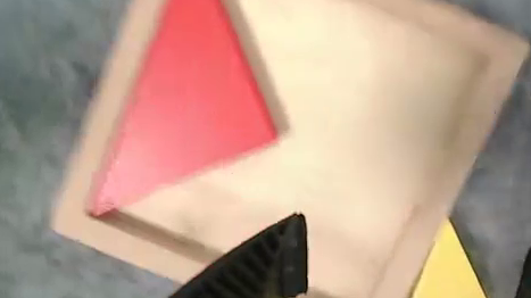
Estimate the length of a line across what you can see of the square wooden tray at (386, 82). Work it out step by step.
Physical span ≈ 12.4 cm
Edge pixels: (111, 55), (453, 203)
Span in the image = √((453 - 111)² + (203 - 55)²) = 373 px
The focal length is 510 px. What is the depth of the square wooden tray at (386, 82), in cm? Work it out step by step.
Distance from the camera = focal length × physical span / span in the image = 510 × 12.4 / 373 = 17.0 cm
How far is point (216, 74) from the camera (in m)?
0.170
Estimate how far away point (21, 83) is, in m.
0.178
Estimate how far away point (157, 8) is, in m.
0.167
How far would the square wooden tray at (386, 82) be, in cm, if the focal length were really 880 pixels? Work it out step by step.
Distance from the camera = focal length × physical span / span in the image = 880 × 12.4 / 373 = 29.3 cm
